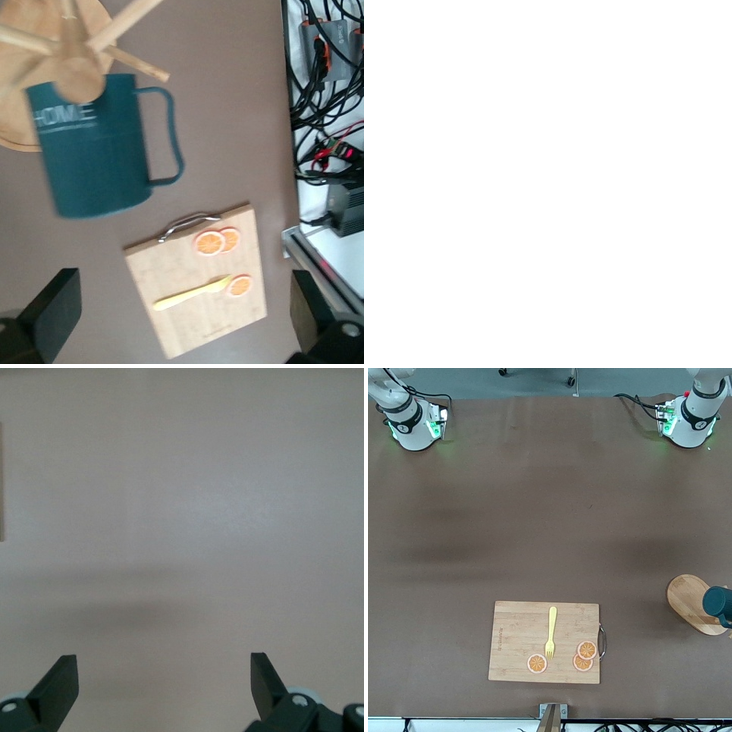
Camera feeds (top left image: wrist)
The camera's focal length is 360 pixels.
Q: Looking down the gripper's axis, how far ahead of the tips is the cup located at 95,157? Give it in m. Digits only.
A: 0.084
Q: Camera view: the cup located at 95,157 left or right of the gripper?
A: left
